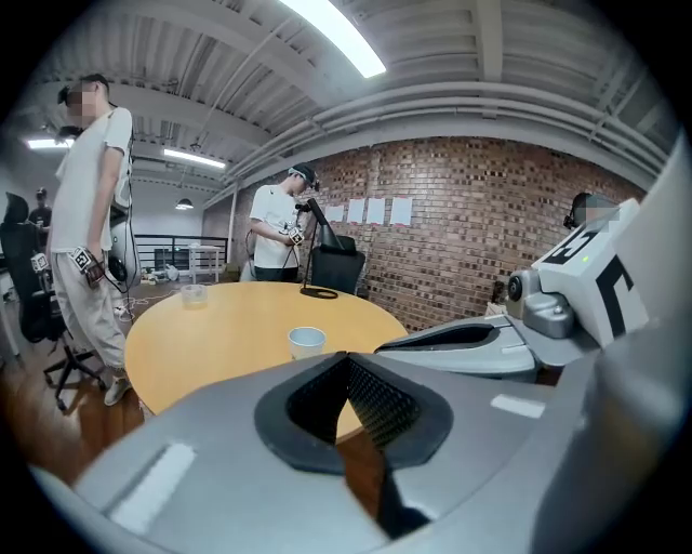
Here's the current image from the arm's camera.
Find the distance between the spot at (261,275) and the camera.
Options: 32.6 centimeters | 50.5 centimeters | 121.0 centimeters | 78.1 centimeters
121.0 centimeters
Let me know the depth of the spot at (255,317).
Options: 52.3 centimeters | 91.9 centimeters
52.3 centimeters
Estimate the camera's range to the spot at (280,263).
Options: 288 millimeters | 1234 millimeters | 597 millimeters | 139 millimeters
1234 millimeters
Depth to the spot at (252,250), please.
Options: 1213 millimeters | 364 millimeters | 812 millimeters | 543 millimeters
1213 millimeters
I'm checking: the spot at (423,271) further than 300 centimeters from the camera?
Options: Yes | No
No
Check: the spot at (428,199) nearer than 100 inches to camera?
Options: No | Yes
Yes
